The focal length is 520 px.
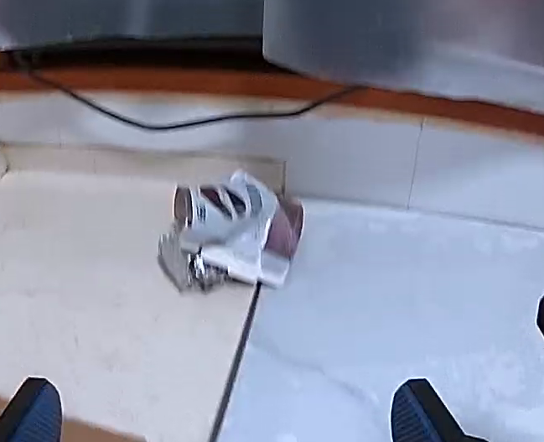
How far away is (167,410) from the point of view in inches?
14.22

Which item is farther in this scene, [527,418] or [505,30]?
[505,30]

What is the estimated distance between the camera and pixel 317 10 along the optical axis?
398 mm

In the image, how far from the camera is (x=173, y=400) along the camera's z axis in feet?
1.216

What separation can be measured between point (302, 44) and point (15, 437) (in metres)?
0.389

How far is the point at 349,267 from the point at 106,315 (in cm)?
23.9

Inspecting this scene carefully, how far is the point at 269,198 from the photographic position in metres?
0.488

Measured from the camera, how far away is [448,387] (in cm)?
38.7

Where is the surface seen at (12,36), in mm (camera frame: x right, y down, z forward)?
(-259, -193, 458)

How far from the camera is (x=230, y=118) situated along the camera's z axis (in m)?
0.545

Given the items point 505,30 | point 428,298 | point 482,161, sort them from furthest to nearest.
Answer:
1. point 482,161
2. point 428,298
3. point 505,30

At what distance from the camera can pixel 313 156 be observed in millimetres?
584

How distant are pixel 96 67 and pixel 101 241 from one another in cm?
20.7

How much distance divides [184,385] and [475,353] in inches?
9.79

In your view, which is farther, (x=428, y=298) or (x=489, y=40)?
(x=428, y=298)

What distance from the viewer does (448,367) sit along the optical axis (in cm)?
40.5

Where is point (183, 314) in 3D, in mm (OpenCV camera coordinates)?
(-78, 82, 448)
